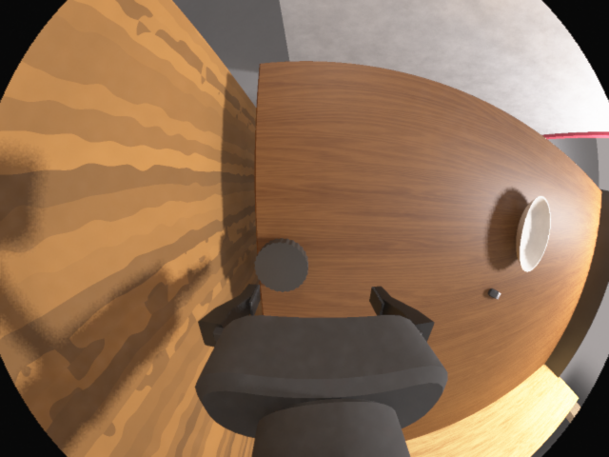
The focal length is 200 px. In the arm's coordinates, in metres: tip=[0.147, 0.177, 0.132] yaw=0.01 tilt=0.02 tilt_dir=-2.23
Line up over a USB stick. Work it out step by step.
USB stick: at (494, 293)
Where the gripper would land: (313, 254)
Gap right in the picture ≈ 0.325 m
Gap up in the picture ≈ -0.073 m
Picture right, in the arm's axes = (cos(yaw), sin(yaw)) = (cos(0.01), sin(0.01)) = (1.000, 0.010)
Picture up, in the arm's axes = (-sin(yaw), cos(yaw)) = (-0.010, 1.000)
Move = gap right · picture right + gap up · picture up = 0.325 · (1.000, 0.010) + (-0.073) · (-0.010, 1.000) = (0.326, -0.070) m
Goal = tip + move = (0.147, 0.177) + (0.326, -0.070) = (0.473, 0.107) m
Length of the move = √(0.326² + (-0.070)²) = 0.333 m
Lined up to begin with (within 0.02 m)? 0.333 ≥ 0.02, so no
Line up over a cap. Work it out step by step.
Cap: at (282, 265)
Where the gripper would land: (313, 254)
Gap right in the picture ≈ -0.034 m
Gap up in the picture ≈ -0.007 m
Picture right, in the arm's axes = (cos(yaw), sin(yaw)) = (cos(0.01), sin(0.01)) = (1.000, 0.010)
Picture up, in the arm's axes = (-sin(yaw), cos(yaw)) = (-0.010, 1.000)
Move = gap right · picture right + gap up · picture up = -0.034 · (1.000, 0.010) + (-0.007) · (-0.010, 1.000) = (-0.034, -0.007) m
Goal = tip + move = (0.147, 0.177) + (-0.034, -0.007) = (0.113, 0.170) m
Length of the move = √((-0.034)² + (-0.007)²) = 0.035 m
Lined up to begin with (within 0.02 m)? 0.035 ≥ 0.02, so no
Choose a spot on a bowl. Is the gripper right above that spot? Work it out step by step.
Bowl: at (532, 233)
Where the gripper would land: (313, 254)
Gap right in the picture ≈ 0.425 m
Gap up in the picture ≈ 0.037 m
Picture right, in the arm's axes = (cos(yaw), sin(yaw)) = (cos(0.01), sin(0.01)) = (1.000, 0.010)
Picture up, in the arm's axes = (-sin(yaw), cos(yaw)) = (-0.010, 1.000)
Move = gap right · picture right + gap up · picture up = 0.425 · (1.000, 0.010) + 0.037 · (-0.010, 1.000) = (0.425, 0.041) m
Goal = tip + move = (0.147, 0.177) + (0.425, 0.041) = (0.572, 0.218) m
Length of the move = √(0.425² + 0.041²) = 0.427 m
Lined up (within 0.02 m)? 0.427 ≥ 0.02, so no
